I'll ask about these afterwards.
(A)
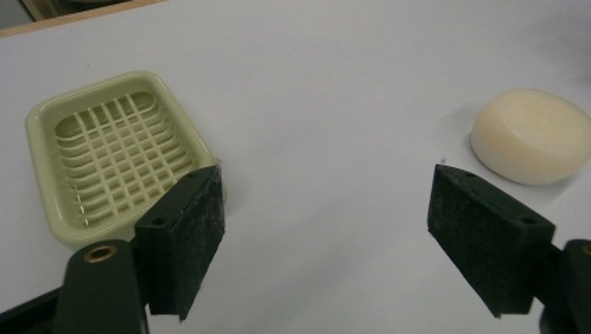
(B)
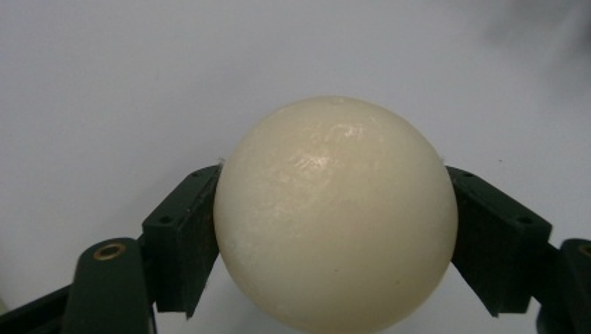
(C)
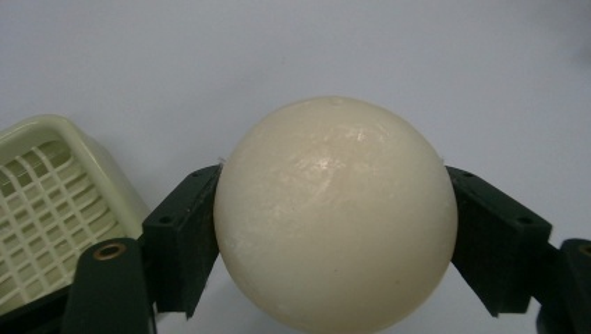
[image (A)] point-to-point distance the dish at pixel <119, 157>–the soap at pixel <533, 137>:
25.7 centimetres.
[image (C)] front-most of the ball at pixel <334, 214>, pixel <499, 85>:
The ball at pixel <334, 214>.
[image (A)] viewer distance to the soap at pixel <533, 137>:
18.2 centimetres.
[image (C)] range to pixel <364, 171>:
7.0 centimetres.
